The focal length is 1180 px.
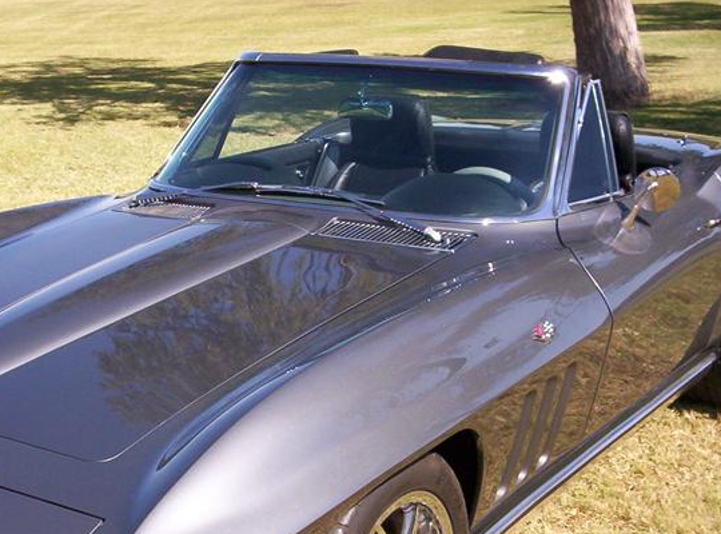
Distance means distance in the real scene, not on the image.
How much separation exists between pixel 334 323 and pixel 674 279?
155 centimetres

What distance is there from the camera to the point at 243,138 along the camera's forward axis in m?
4.26

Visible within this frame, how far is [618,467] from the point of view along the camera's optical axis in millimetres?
4407

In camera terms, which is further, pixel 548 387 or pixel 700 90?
pixel 700 90

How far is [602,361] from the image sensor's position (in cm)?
355

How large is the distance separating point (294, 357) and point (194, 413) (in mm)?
317

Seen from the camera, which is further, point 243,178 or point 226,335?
point 243,178

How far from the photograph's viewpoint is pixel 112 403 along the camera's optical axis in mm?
2541

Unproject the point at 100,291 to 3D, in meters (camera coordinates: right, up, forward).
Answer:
(-0.70, -0.07, 3.13)

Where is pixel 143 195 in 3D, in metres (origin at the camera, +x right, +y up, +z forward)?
(-0.76, 0.25, 4.10)

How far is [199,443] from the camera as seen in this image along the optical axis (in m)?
2.35

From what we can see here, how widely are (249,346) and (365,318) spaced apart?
1.03 feet

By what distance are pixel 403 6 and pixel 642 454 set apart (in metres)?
31.1

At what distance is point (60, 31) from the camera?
29.5 meters

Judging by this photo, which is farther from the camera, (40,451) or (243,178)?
(243,178)

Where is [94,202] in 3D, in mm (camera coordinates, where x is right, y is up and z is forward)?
(-955, 234, 4184)

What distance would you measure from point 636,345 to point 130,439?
1.91 metres

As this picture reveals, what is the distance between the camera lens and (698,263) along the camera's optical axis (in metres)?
4.17

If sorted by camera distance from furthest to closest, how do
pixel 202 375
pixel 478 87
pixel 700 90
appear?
pixel 700 90 > pixel 478 87 > pixel 202 375

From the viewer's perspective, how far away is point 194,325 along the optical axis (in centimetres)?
292

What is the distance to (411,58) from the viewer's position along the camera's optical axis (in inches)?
165

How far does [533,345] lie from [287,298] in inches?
25.9

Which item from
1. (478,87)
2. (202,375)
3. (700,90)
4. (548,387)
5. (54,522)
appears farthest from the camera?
(700,90)
